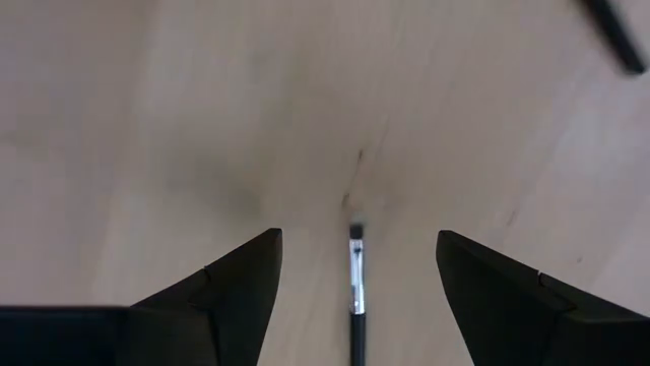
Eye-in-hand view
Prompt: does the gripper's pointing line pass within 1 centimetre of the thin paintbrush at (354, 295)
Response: No

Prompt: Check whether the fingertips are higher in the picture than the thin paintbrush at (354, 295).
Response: Yes

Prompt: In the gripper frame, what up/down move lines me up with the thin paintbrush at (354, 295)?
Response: 2.9 centimetres down

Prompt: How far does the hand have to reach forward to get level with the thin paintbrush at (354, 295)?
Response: 1.0 centimetres

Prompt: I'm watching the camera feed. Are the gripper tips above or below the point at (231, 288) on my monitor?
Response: Above

